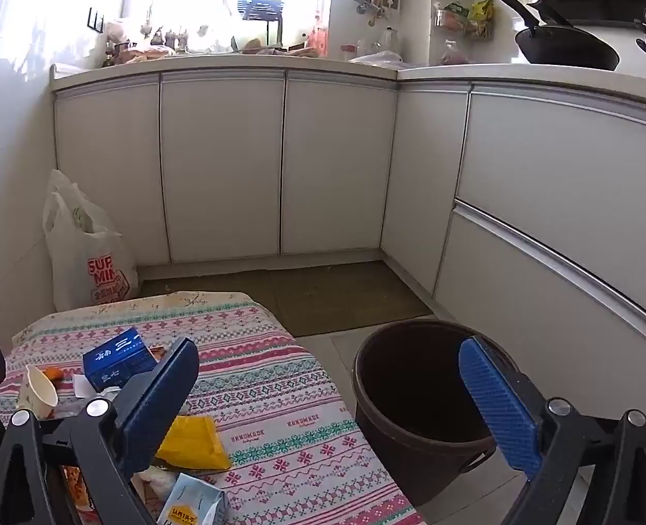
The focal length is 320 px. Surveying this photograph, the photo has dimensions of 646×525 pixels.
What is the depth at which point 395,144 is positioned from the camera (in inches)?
41.72

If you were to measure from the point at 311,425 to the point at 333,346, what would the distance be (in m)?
0.516

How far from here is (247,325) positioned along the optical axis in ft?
1.728

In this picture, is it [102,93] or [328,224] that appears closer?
[102,93]

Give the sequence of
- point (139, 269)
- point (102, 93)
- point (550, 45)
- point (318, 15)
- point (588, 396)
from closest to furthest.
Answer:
point (588, 396), point (550, 45), point (102, 93), point (139, 269), point (318, 15)

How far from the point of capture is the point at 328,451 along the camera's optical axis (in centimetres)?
32.3

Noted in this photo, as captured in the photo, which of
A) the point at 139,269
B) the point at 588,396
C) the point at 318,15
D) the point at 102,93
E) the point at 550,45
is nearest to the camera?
the point at 588,396

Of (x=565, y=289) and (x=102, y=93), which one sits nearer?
(x=565, y=289)

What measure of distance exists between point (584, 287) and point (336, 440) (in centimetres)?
50.5

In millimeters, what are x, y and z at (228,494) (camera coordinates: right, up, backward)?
(-101, -244, -261)

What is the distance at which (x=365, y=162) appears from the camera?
1.086 metres

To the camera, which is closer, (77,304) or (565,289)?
(565,289)

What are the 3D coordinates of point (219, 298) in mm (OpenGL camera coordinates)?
(-198, -70, -590)

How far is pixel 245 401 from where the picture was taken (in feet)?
1.237

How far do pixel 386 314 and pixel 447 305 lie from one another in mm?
205

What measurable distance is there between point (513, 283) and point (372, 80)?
78.5cm

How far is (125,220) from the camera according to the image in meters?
0.920

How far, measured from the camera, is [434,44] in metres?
1.135

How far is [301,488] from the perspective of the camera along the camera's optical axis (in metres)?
0.277

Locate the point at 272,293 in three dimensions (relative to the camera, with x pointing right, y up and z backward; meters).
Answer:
(-0.170, -0.104, -1.080)

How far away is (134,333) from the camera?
1.297ft

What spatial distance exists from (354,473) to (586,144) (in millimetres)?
632

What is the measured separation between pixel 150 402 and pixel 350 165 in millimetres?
1080
